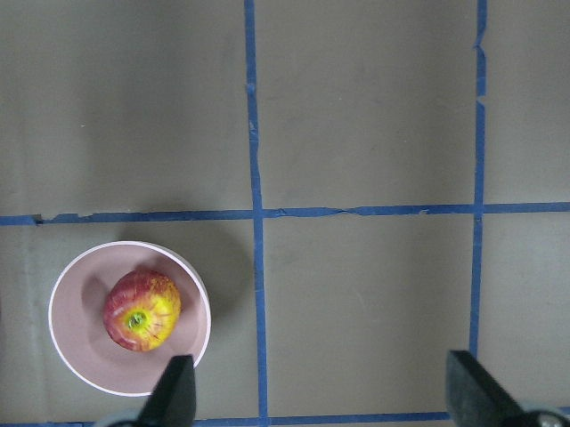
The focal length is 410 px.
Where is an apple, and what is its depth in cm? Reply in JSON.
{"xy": [141, 311], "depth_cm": 38.9}
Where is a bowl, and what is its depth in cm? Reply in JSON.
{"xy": [116, 369], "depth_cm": 41.1}
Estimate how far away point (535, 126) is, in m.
0.428
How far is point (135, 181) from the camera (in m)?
0.428
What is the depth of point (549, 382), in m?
0.465
